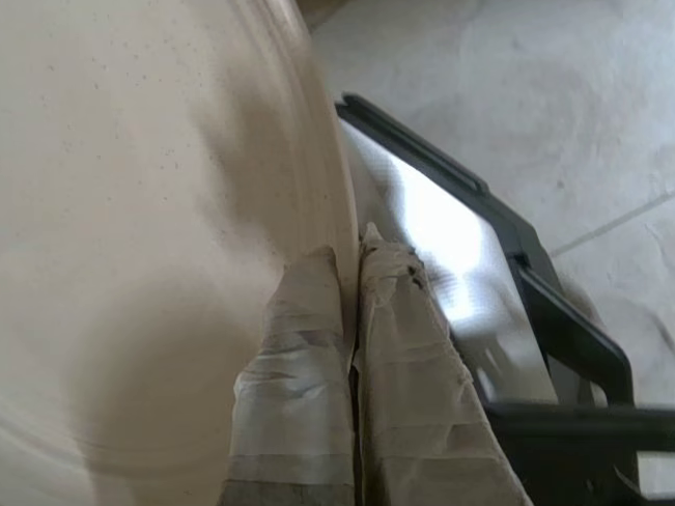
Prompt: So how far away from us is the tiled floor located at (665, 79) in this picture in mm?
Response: 604 mm

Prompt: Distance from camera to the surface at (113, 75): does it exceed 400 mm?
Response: no

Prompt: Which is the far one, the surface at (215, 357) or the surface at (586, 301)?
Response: the surface at (586, 301)

